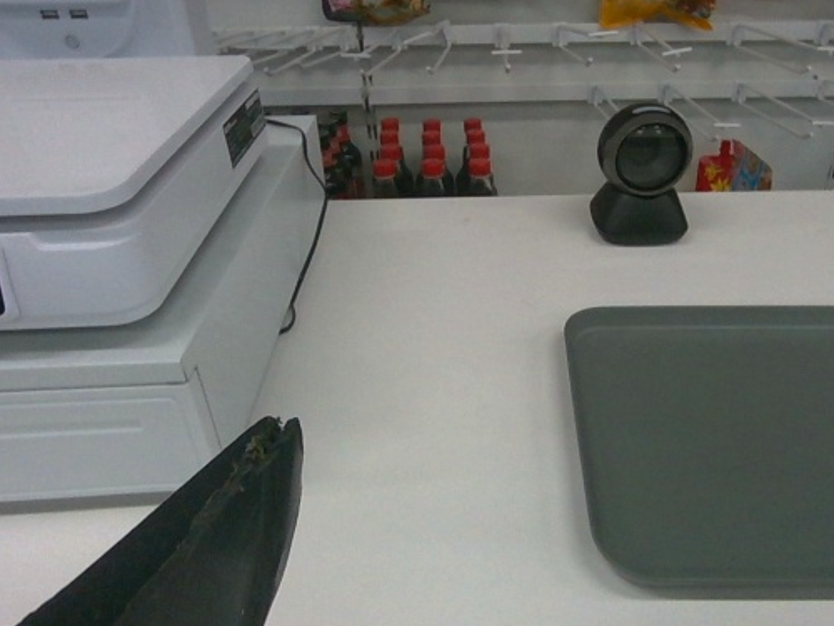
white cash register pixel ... column 92, row 201
